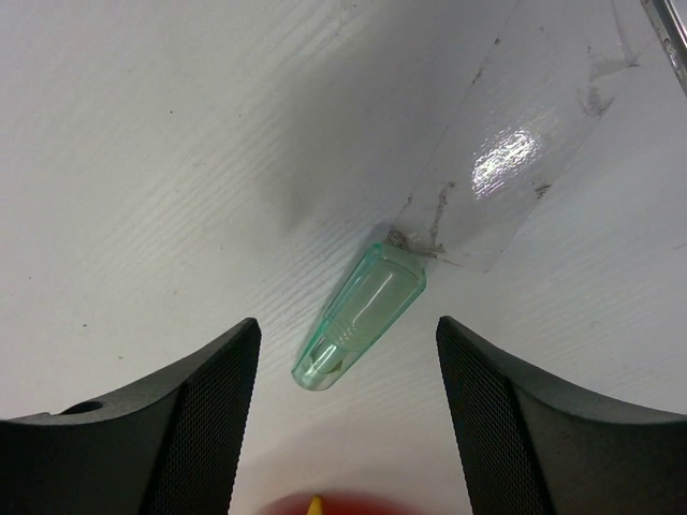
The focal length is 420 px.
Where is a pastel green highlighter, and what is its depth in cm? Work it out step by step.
Pixel: (360, 313)
Endpoints: (333, 297), (378, 339)
Size in pixels = √((378 - 333)² + (339 - 297)²) = 62 px
Actual size ≈ 2.7 cm
Depth = focal length · actual size / size in pixels = 420 · 2.7 / 62 = 18.3 cm
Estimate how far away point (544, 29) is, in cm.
12.7
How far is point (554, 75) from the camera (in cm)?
13.3
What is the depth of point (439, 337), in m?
0.142
